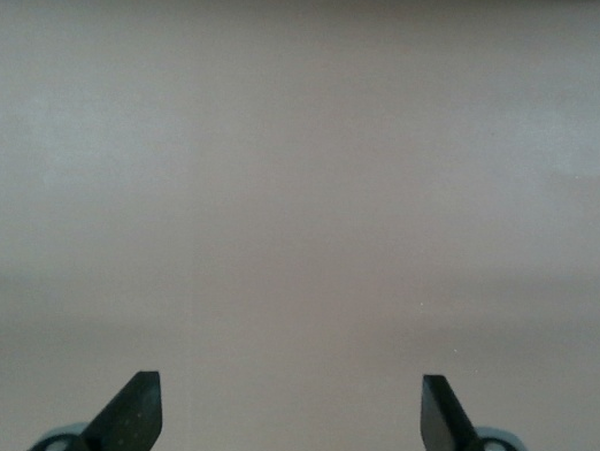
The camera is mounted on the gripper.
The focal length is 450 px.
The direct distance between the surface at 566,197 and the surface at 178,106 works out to 51.3cm.
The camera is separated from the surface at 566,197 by 56.3cm.
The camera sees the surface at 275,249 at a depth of 57.8cm.
